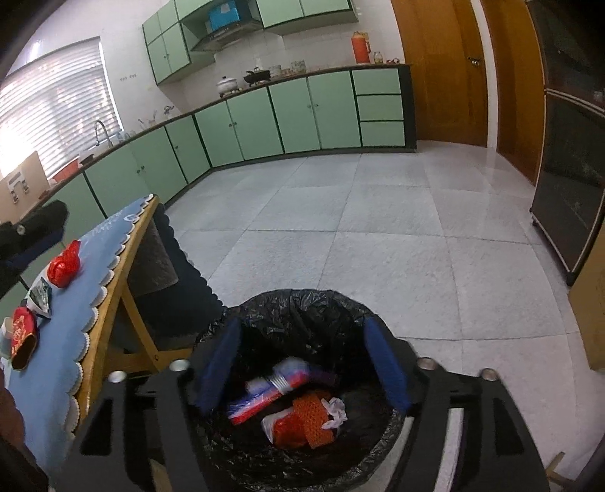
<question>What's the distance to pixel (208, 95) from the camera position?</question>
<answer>2258 mm</answer>
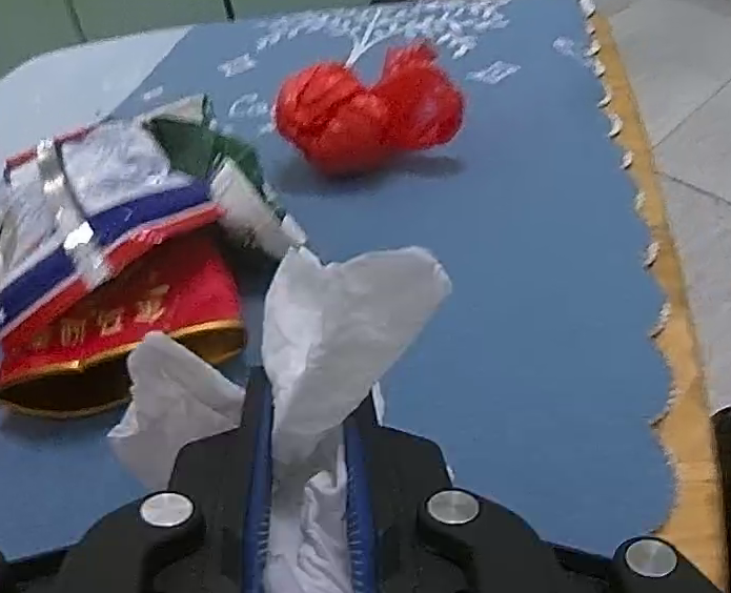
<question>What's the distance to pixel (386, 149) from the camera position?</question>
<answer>296 mm</answer>
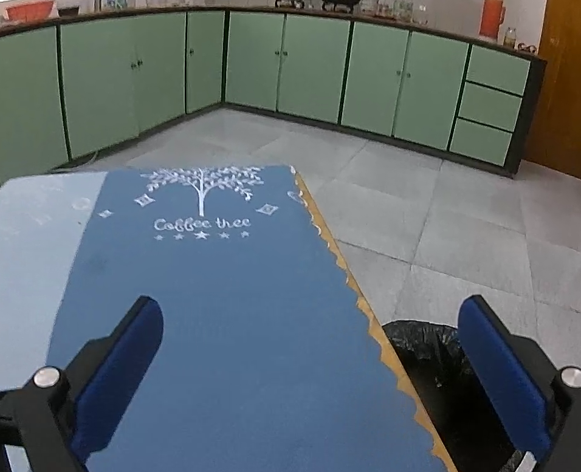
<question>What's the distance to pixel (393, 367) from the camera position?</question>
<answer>339 mm</answer>
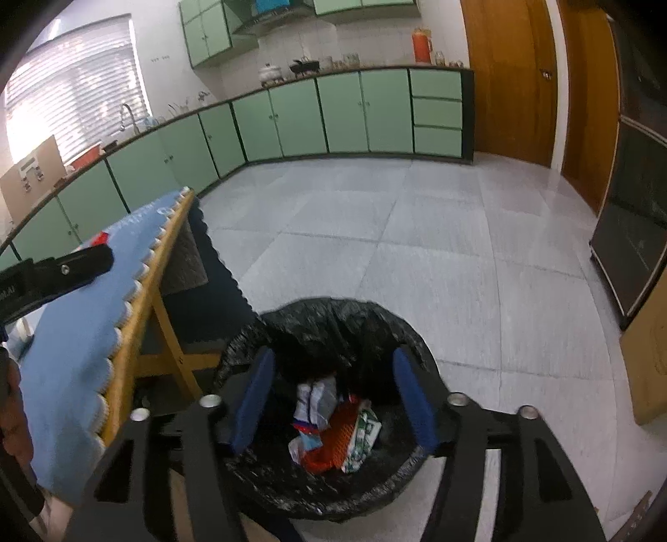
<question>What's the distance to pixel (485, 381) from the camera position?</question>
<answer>570 mm</answer>
